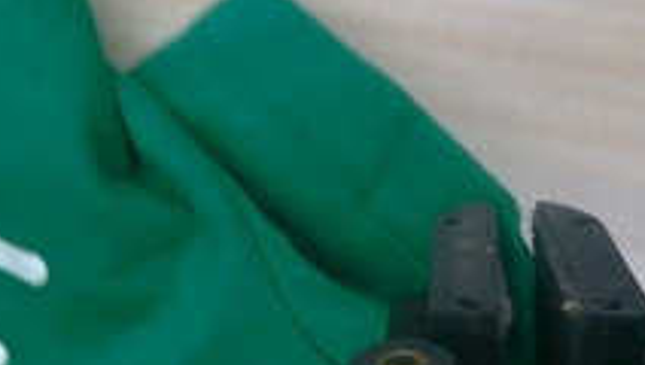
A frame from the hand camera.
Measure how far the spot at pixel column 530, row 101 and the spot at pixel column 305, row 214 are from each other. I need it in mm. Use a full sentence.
The distance of the spot at pixel column 530, row 101 from the spot at pixel column 305, row 214 is about 71 mm.
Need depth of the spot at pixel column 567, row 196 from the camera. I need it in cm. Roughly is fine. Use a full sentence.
Relative to the camera, the spot at pixel column 567, row 196 sits at a depth of 15 cm.
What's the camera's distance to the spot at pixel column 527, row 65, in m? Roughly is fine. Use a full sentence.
The spot at pixel column 527, row 65 is at a depth of 0.17 m.
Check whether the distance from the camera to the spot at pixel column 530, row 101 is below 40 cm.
Yes
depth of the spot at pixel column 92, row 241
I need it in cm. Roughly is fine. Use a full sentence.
The camera sees the spot at pixel column 92, row 241 at a depth of 13 cm.
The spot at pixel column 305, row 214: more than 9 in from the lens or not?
No
